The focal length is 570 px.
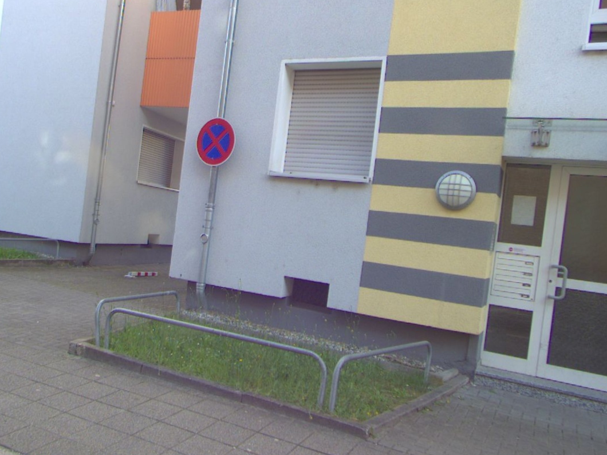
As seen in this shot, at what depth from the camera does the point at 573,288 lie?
20.1ft

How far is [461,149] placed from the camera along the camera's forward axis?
6.19 m

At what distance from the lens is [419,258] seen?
6284 mm

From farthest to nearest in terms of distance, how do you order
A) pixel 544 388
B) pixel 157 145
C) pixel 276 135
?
pixel 157 145 → pixel 276 135 → pixel 544 388

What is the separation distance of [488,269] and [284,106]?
117 inches

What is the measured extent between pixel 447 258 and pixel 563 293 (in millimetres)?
1162

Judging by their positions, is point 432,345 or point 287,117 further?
point 287,117

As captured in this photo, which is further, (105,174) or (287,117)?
(105,174)

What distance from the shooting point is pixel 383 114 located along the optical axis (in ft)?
21.3

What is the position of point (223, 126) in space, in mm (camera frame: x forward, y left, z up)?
(7018, 1014, 1223)

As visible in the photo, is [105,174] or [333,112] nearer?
[333,112]

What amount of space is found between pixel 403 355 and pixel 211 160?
3.17m

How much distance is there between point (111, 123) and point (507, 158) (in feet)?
28.3

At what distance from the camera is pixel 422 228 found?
625cm

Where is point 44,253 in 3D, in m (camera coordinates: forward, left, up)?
(11.68, 5.65, -0.55)

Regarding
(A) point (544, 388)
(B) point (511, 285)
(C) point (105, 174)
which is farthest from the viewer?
(C) point (105, 174)

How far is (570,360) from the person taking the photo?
612cm

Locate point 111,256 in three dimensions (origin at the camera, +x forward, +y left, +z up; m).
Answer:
(12.67, 4.47, -0.65)

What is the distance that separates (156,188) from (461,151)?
943cm

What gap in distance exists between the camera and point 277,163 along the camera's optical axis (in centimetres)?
706

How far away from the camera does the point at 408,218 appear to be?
6.32m

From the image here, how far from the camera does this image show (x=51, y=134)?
11.6m

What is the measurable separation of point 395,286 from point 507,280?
1.15 meters
